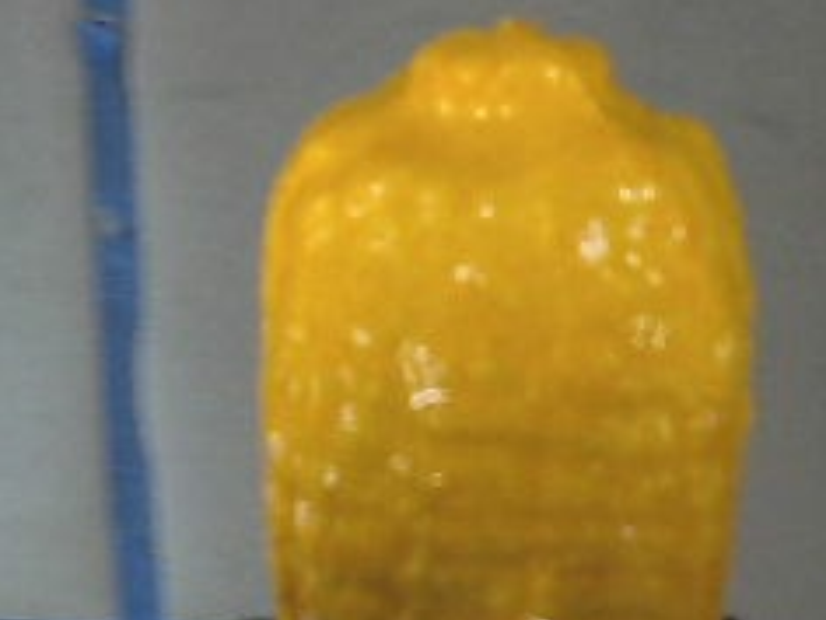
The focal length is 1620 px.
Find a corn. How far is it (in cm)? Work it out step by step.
Pixel: (509, 288)
Edges: (267, 499), (733, 499)
Size in pixels = 733 - 267 = 466 px
Real size: about 3.9 cm
Distance = focal length * real size / size in pixels = 1620 * 3.9 / 466 = 13.6 cm
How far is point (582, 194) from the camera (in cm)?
12.9
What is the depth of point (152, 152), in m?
0.327
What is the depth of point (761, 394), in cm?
32.2
